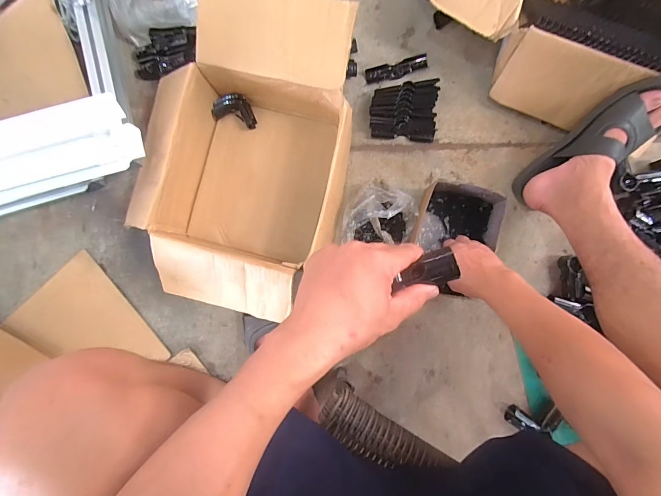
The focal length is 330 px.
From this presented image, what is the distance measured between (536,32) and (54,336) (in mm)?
1077

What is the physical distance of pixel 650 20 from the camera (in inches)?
27.48

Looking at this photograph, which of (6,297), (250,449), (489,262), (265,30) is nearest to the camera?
(250,449)

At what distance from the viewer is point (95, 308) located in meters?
0.694

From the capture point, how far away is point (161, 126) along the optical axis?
62.6cm

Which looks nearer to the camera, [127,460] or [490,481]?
[127,460]

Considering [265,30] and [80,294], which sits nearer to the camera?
[265,30]

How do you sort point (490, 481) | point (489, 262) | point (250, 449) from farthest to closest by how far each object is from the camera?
point (489, 262)
point (490, 481)
point (250, 449)

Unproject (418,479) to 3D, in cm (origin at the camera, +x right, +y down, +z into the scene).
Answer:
(10.6, 27.8, 40.1)

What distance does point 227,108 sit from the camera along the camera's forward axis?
2.319ft

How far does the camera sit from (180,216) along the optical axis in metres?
0.672

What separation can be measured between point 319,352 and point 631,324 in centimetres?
43.5

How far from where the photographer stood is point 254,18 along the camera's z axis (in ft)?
1.844

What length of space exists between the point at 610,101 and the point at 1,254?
1253 millimetres

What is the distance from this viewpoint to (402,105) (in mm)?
676

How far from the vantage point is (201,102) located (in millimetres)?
647

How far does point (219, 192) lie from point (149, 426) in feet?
1.669

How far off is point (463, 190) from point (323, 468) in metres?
0.499

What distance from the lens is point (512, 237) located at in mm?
679

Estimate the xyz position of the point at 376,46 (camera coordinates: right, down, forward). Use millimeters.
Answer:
(100, -442, 732)

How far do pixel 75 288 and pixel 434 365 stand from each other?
759 millimetres

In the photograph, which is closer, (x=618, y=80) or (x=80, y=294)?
(x=618, y=80)

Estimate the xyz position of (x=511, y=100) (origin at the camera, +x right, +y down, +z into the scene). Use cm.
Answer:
(36.1, -29.4, 66.6)
